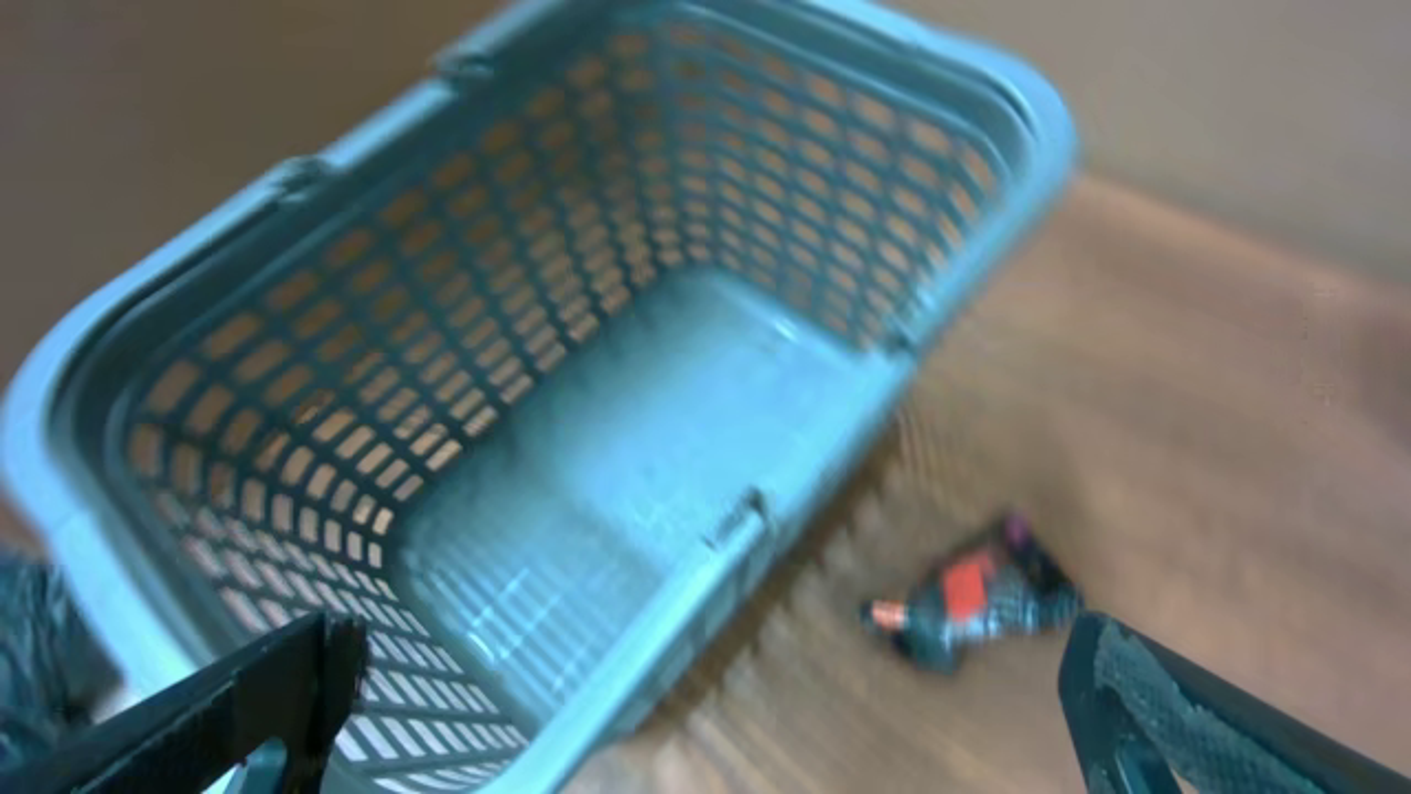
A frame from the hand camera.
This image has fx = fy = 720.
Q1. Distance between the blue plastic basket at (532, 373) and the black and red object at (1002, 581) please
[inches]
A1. 14.5

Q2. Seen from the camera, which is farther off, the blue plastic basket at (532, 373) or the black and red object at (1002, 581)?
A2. blue plastic basket

